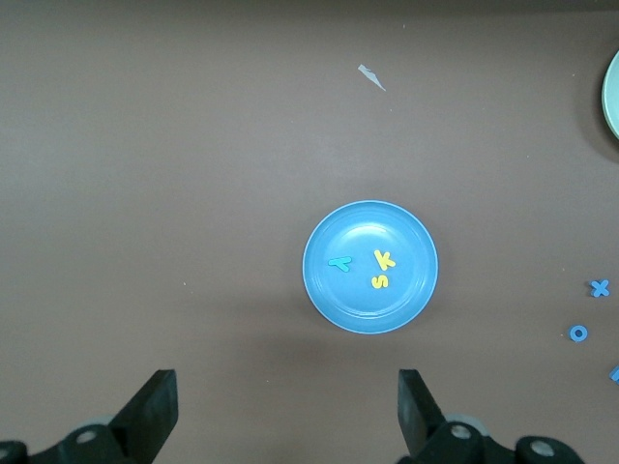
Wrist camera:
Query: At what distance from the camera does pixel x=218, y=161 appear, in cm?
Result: Its depth is about 57.7 centimetres.
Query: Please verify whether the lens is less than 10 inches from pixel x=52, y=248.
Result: no
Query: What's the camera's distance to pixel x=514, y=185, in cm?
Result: Somewhere near 55.6 centimetres.
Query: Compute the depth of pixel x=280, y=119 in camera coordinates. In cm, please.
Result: Depth: 56.9 centimetres.
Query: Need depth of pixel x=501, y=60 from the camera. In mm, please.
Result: I'd estimate 547 millimetres.
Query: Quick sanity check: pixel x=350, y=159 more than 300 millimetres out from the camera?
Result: yes
